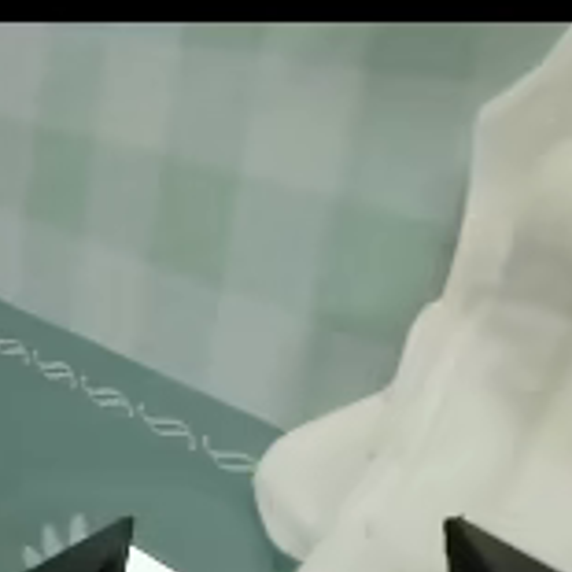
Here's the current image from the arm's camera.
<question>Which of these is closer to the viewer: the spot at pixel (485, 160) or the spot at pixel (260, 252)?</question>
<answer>the spot at pixel (485, 160)</answer>
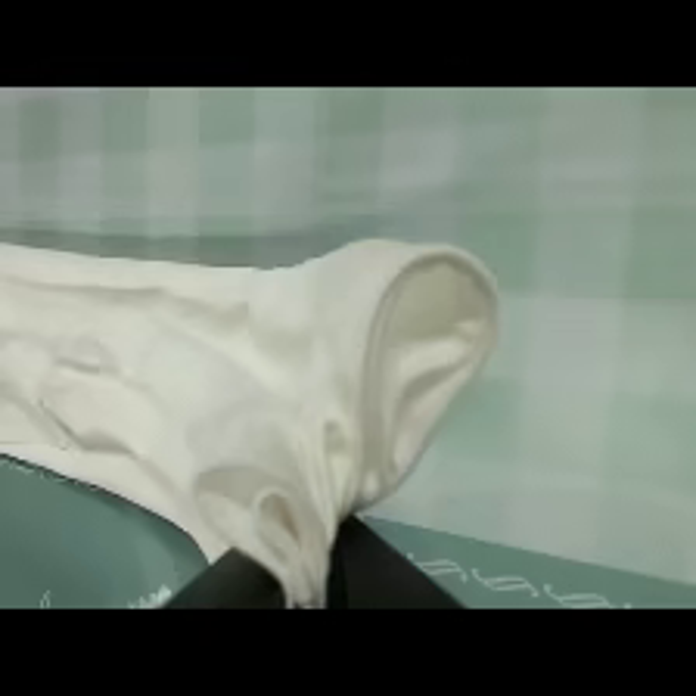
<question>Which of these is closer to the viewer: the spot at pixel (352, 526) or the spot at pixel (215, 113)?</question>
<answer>the spot at pixel (352, 526)</answer>
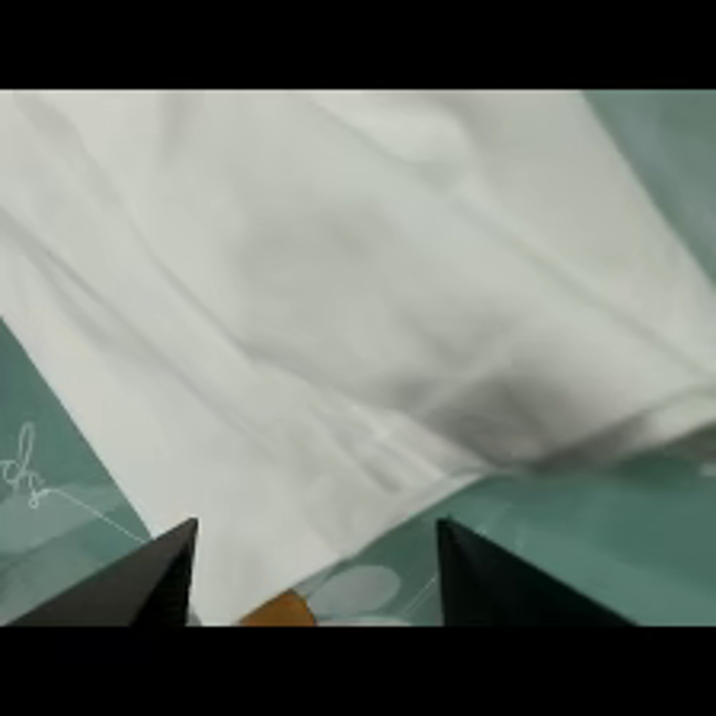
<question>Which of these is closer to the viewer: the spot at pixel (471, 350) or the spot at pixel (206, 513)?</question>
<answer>the spot at pixel (471, 350)</answer>
